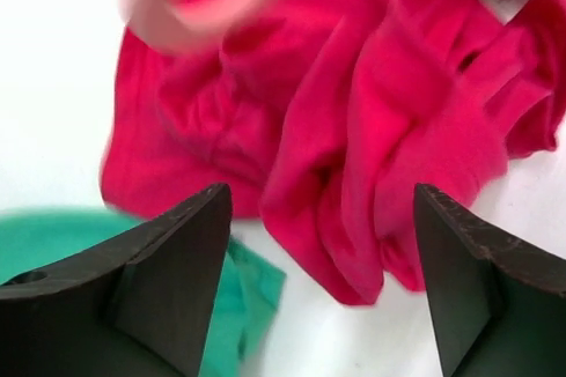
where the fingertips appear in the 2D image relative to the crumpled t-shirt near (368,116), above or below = below
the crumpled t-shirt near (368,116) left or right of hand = right
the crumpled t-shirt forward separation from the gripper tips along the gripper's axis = 5 cm
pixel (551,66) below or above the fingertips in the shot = above
